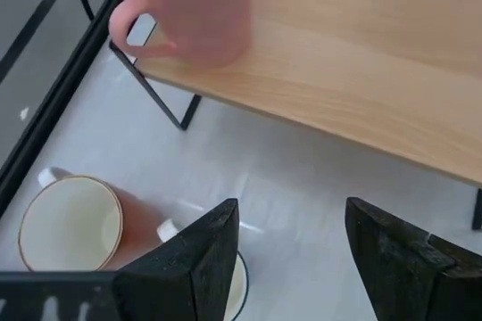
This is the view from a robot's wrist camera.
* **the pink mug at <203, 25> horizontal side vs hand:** Left
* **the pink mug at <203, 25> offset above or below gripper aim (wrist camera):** Up by 7.6 cm
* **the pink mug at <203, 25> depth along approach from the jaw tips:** 11.3 cm
